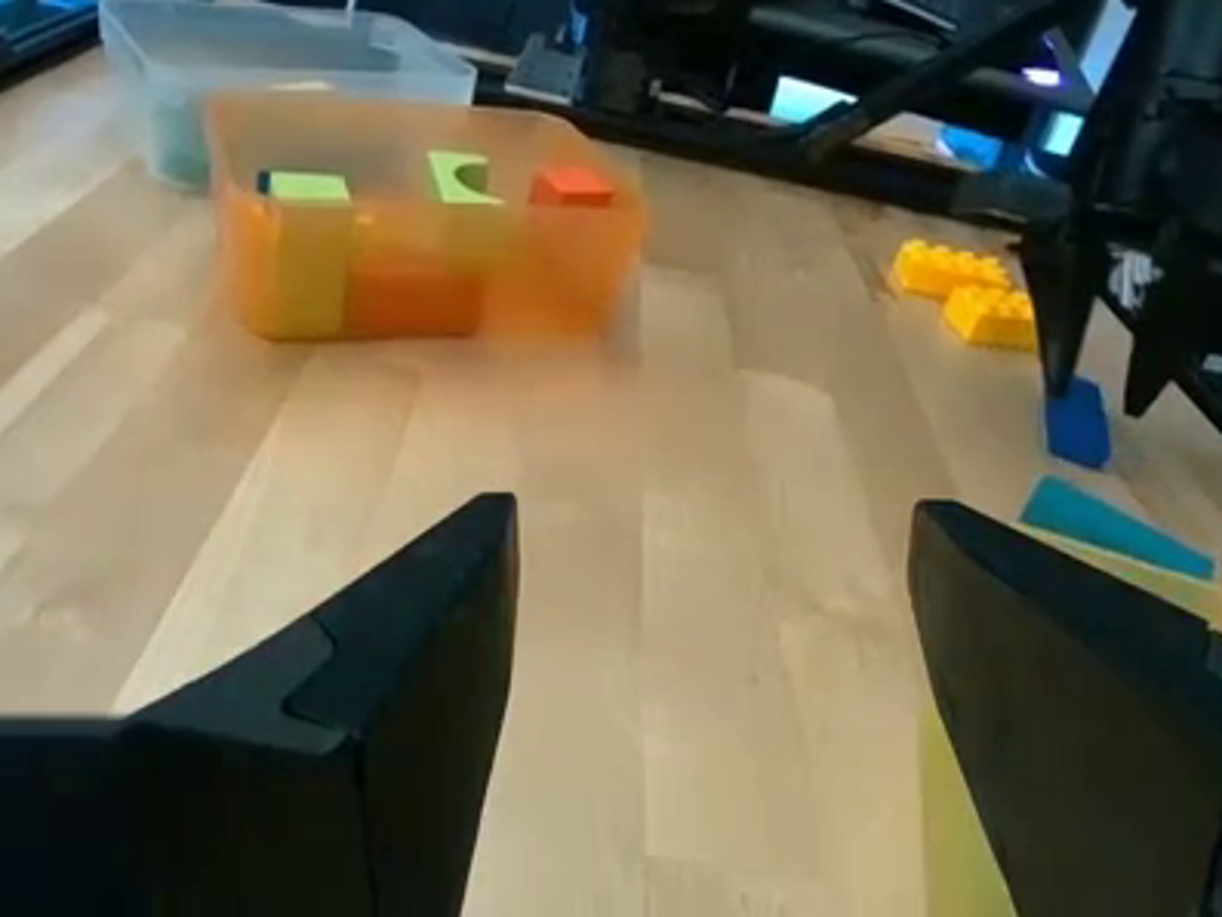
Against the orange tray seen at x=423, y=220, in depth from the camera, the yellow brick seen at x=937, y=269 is farther.
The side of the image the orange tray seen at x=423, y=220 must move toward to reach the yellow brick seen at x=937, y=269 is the right.
